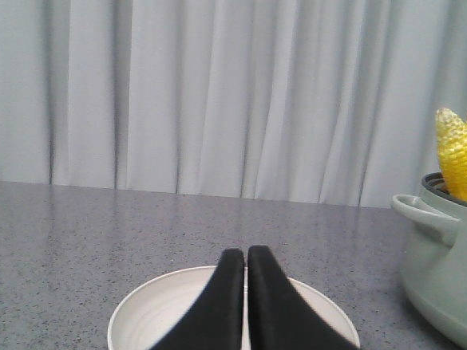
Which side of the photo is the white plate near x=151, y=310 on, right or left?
left
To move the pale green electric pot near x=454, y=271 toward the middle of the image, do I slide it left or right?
left
